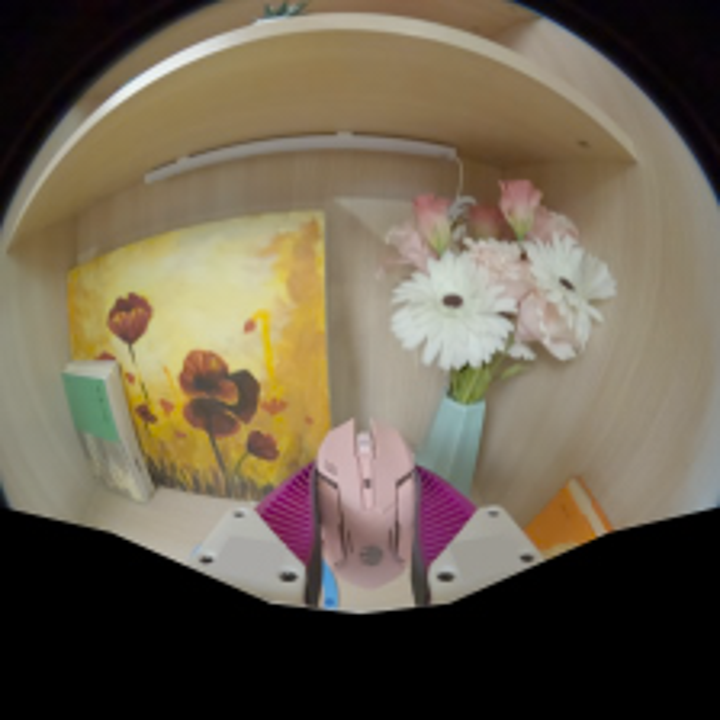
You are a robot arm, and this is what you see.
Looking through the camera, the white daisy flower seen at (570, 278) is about 0.20 meters away.
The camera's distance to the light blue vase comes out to 0.31 meters.
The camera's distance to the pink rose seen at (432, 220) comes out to 0.23 meters.
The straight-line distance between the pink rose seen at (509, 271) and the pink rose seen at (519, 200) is 0.07 meters.
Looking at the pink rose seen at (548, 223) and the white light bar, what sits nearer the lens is the pink rose.
